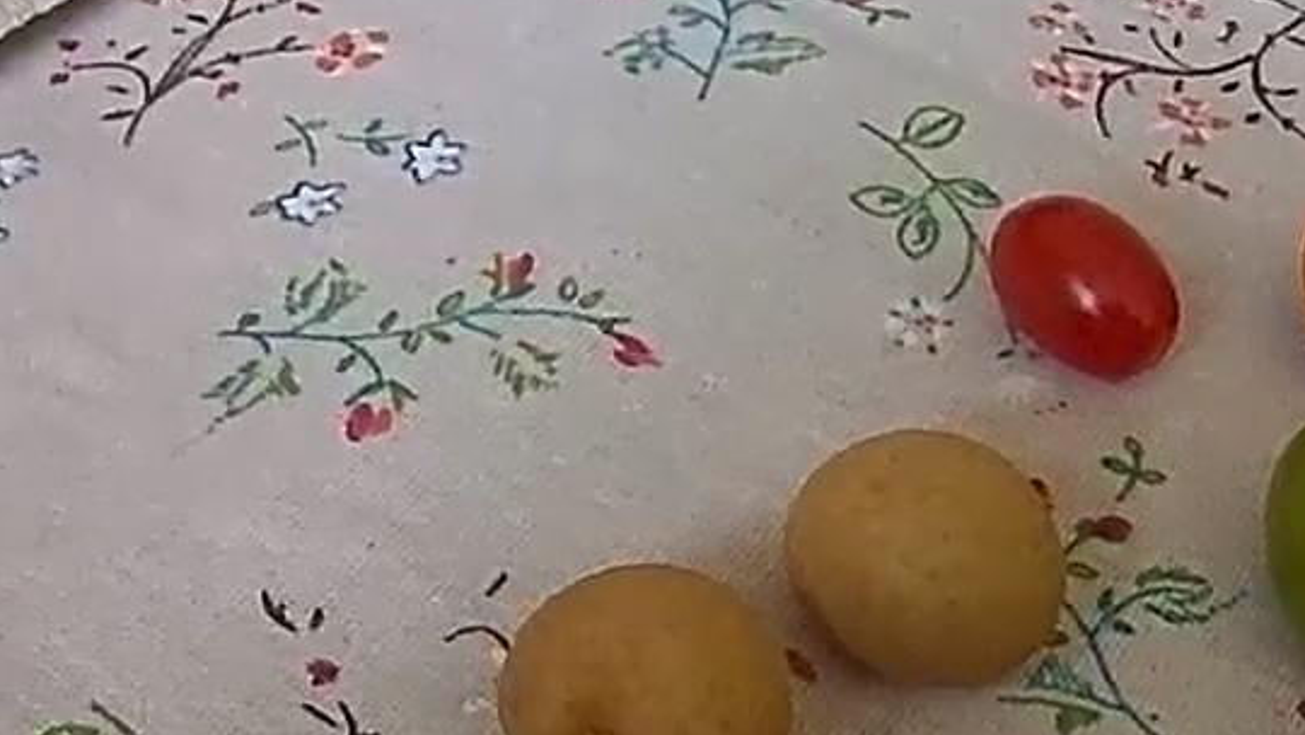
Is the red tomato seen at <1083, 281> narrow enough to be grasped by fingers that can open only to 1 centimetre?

No.

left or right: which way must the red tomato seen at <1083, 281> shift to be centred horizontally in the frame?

Left.

